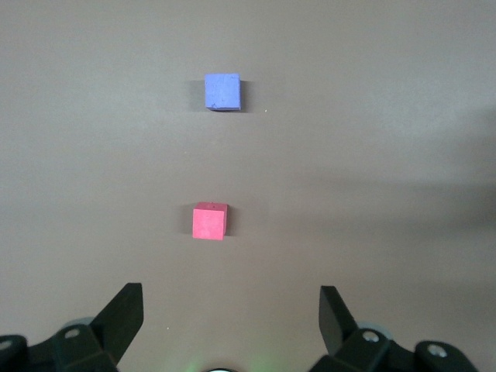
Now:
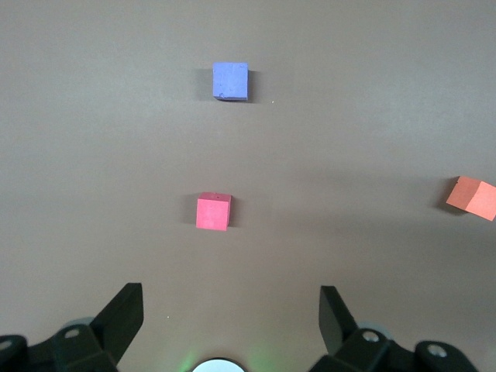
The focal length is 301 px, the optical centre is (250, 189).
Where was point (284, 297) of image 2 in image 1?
[283, 306]
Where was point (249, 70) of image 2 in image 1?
[241, 81]
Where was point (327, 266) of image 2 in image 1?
[326, 273]
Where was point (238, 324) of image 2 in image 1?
[238, 333]
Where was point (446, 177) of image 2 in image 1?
[442, 179]
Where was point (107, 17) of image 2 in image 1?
[101, 33]
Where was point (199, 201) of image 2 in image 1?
[195, 211]
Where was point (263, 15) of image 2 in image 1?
[254, 27]
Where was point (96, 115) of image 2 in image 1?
[92, 128]
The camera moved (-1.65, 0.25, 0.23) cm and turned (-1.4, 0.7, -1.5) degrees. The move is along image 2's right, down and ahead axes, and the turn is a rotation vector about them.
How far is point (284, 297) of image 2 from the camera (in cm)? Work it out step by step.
Match in image 1: (283, 306)
Lens distortion: small
With the camera's turn undone = (283, 306) rotated by (1.4, -0.7, 1.5) degrees = (276, 298)
Parallax in x = 276 - 284 = -8 px, too small to triangulate
Depth ~ 68.0 cm
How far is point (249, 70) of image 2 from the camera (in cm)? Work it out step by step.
Match in image 1: (241, 81)
Lens distortion: small
With the camera's turn undone = (241, 81) rotated by (1.4, -0.7, 1.5) degrees = (240, 72)
Parallax in x = 240 - 249 = -9 px, too small to triangulate
Depth ~ 58.3 cm
